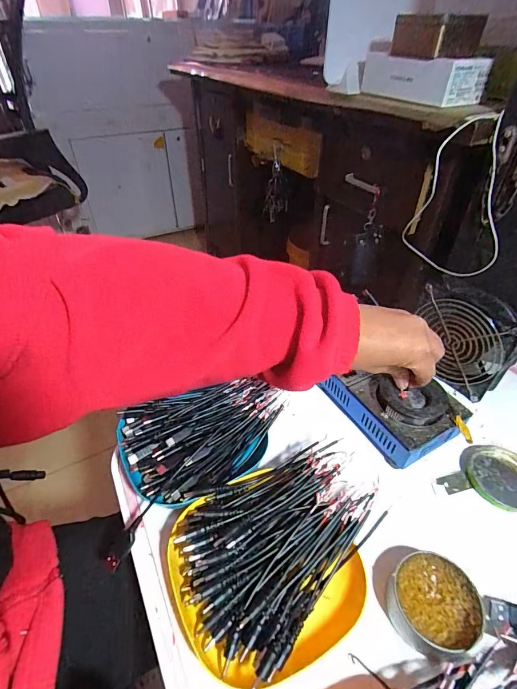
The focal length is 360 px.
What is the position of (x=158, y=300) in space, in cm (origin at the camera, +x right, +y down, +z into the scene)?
(-7.9, -3.4, 28.5)

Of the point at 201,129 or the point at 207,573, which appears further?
the point at 201,129

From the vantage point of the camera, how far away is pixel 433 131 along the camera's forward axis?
1.698ft

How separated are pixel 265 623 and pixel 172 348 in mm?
212

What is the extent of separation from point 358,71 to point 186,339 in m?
0.637

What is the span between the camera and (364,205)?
729 millimetres

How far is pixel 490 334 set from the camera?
0.406 m

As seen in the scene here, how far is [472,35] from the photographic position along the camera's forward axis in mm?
520

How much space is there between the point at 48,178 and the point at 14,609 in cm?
115.3

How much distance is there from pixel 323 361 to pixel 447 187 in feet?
1.498

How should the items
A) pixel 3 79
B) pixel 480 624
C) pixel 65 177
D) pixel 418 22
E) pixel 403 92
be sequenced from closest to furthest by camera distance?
pixel 480 624, pixel 418 22, pixel 403 92, pixel 65 177, pixel 3 79

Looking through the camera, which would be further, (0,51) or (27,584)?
(0,51)

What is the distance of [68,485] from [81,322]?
83.2 cm

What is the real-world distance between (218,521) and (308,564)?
0.254 feet

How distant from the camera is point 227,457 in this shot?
359mm

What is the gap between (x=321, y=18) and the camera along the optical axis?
1.162 metres

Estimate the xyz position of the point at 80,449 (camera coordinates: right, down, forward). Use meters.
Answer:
(-0.457, 0.271, 0.933)

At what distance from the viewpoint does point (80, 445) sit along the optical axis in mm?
933

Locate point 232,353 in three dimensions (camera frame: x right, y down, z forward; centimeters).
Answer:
(-2.2, 0.8, 30.9)

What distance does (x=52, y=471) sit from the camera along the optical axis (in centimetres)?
90.9

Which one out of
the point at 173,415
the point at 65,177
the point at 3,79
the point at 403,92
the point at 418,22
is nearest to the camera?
the point at 173,415

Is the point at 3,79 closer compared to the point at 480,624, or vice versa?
the point at 480,624

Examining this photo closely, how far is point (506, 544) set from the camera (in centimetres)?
32.7
